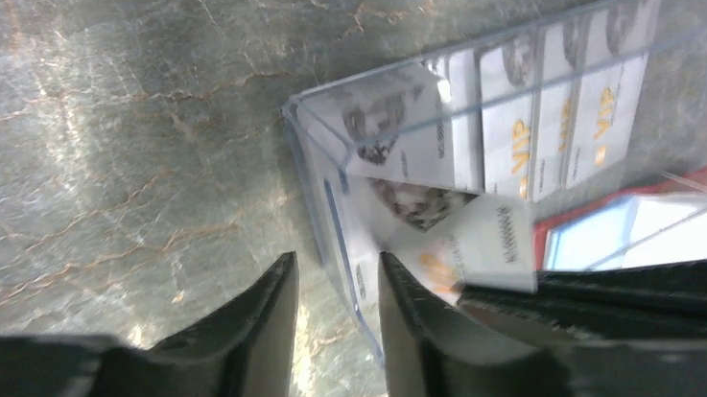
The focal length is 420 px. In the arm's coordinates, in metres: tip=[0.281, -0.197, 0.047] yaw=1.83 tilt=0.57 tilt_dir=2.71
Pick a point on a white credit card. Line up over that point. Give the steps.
White credit card: at (623, 24)
Where the gripper would land: (302, 215)
Offset right in the picture: about 0.169 m
Offset up in the picture: about 0.075 m
Picture right, in the arm's axes = (cos(yaw), sin(yaw)) = (cos(1.83), sin(1.83)) = (-0.256, 0.967)
Picture up, in the arm's axes = (-sin(yaw), cos(yaw)) = (-0.967, -0.256)
Move = offset right * picture right + offset up * picture up = 0.169 * (-0.256, 0.967) + 0.075 * (-0.967, -0.256) = (-0.116, 0.144) m
New position = tip + move = (0.281, -0.197) + (-0.116, 0.144) = (0.165, -0.053) m
Length of the move = sqrt((-0.116)^2 + 0.144^2) = 0.185 m
Lined up before the move (within 0.02 m)? 0.185 >= 0.02, so no
